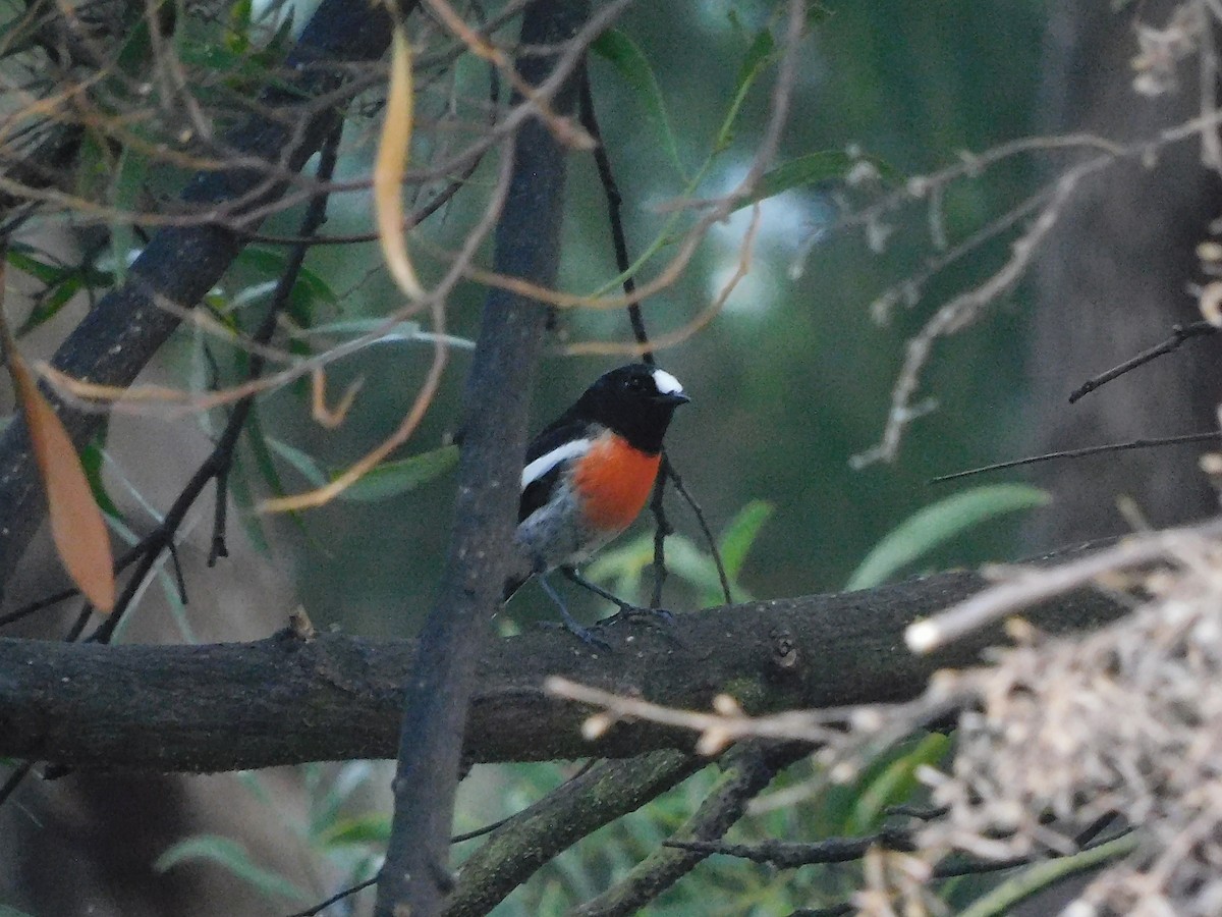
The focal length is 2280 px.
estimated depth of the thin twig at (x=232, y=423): 34.3 inches
